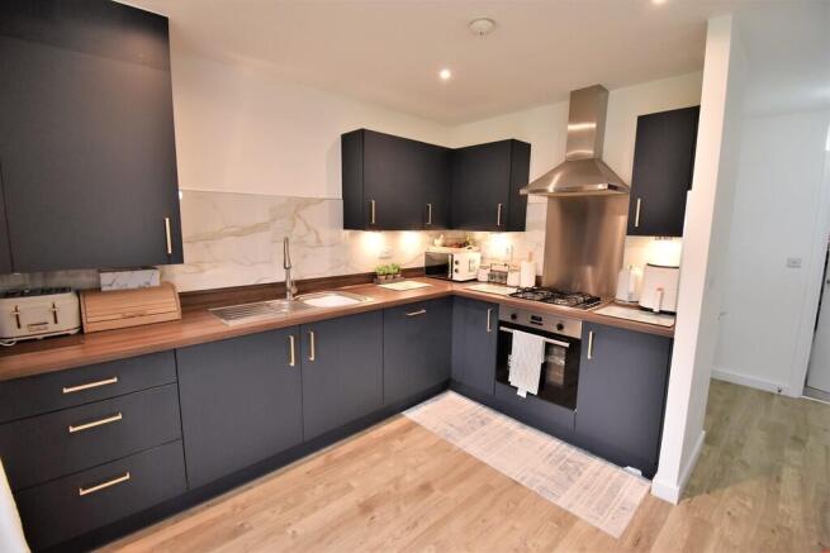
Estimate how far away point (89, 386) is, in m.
1.353
